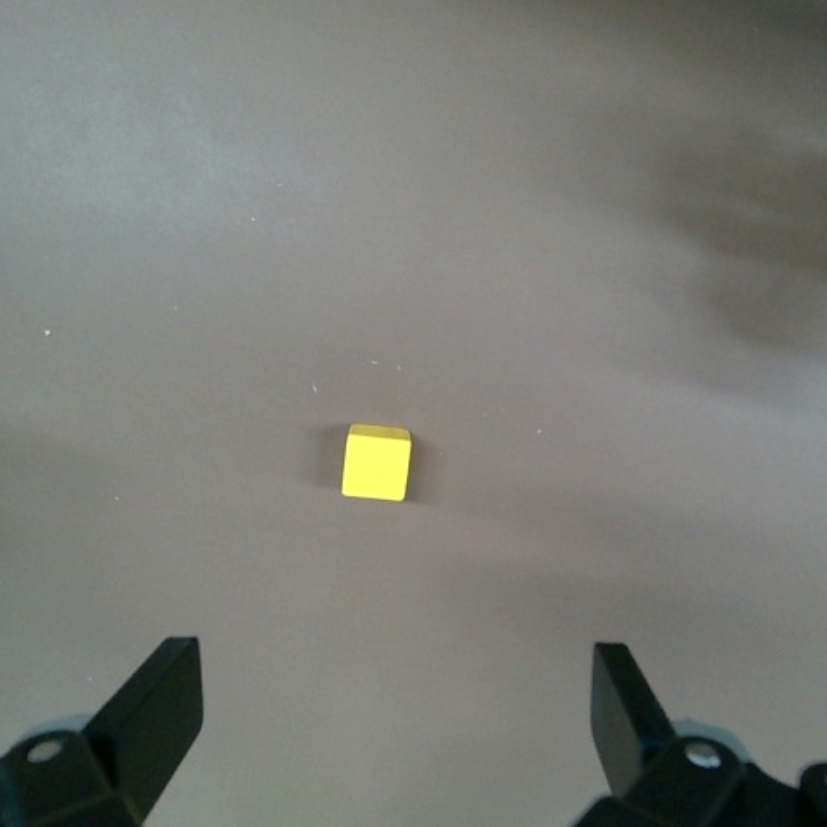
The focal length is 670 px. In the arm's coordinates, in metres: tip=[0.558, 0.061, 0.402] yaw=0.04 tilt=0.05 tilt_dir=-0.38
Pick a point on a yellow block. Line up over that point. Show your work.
Yellow block: at (379, 452)
Where the gripper would land: (409, 422)
Error right in the picture ≈ -0.023 m
Error up in the picture ≈ -0.016 m
Picture right, in the arm's axes = (cos(yaw), sin(yaw)) = (cos(0.04), sin(0.04)) = (0.999, 0.040)
Picture up, in the arm's axes = (-sin(yaw), cos(yaw)) = (-0.040, 0.999)
Move = error right × picture right + error up × picture up = -0.023 × (0.999, 0.040) + (-0.016) × (-0.040, 0.999) = (-0.022, -0.017) m
New position = tip + move = (0.558, 0.061) + (-0.022, -0.017) = (0.536, 0.044) m
Length of the move = √((-0.022)² + (-0.017)²) = 0.028 m
Lined up before moving (within 0.02 m)? 0.028 ≥ 0.02, so no
